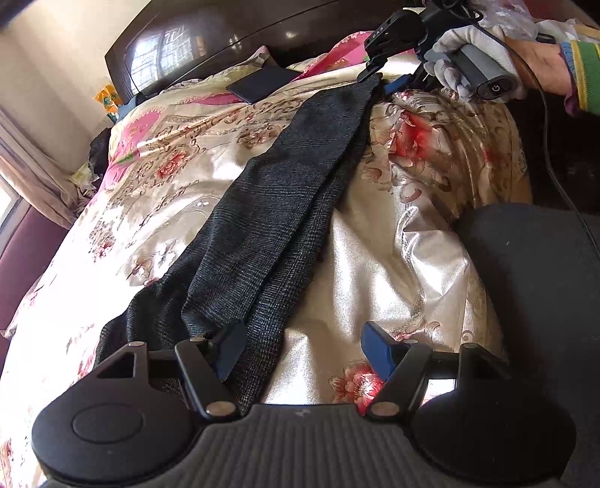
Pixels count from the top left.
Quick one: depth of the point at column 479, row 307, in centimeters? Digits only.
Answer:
13.8
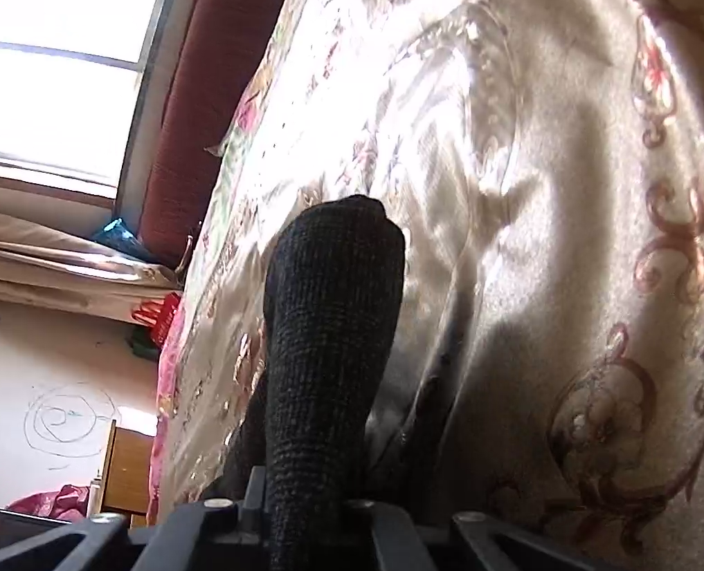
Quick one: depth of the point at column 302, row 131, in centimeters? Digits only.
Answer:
55.5
